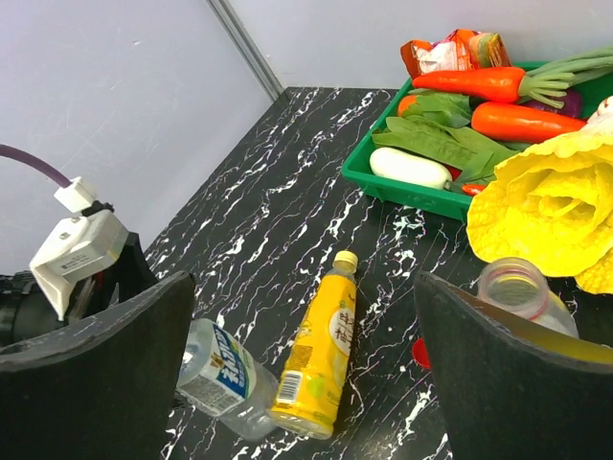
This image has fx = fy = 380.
Q: Please determine how far apart the point at column 431, row 149 and the point at column 138, row 407 are.
[A] 29.4 inches
[B] 18.9 inches
A: B
Q: What distance is the point at column 312, row 347 from the camera at?
[A] 15.8 inches
[B] 22.5 inches
A: A
Q: Tell me the distance from the viewpoint to the point at column 442, row 220.
[A] 19.5 inches
[B] 41.5 inches
A: A
